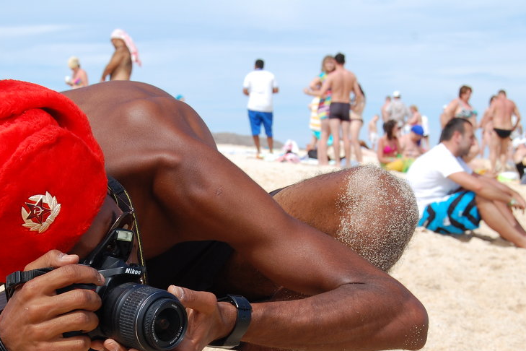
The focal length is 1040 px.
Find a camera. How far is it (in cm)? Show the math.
Position in the image: (125, 299)
Endpoints: (18, 271), (182, 337)
Span in the image = sqrt((182 - 18)^2 + (337 - 271)^2) = 177 px
Real span ≈ 17.4 cm
Depth = focal length * real span / span in the image = 1040 * 17.4 / 177 = 102.2 cm
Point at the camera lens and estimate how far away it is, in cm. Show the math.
Position in the image: (143, 317)
Endpoints: (102, 306), (185, 330)
Span in the image = sqrt((185 - 102)^2 + (330 - 306)^2) = 86 px
Real span ≈ 8.4 cm
Depth = focal length * real span / span in the image = 1040 * 8.4 / 86 = 101.6 cm
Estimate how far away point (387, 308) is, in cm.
122.7
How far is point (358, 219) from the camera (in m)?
1.409
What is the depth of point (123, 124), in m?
1.291
